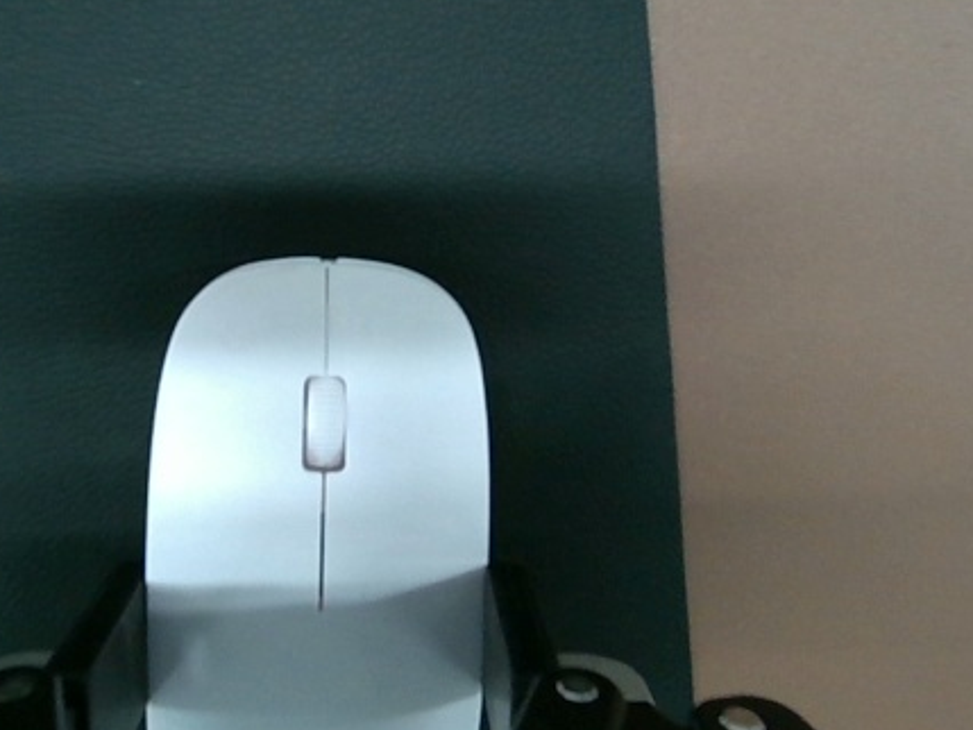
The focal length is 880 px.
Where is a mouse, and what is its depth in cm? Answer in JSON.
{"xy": [316, 531], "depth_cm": 14.3}
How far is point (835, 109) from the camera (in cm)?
17.0
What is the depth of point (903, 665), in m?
0.193
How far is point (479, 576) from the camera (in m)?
0.145
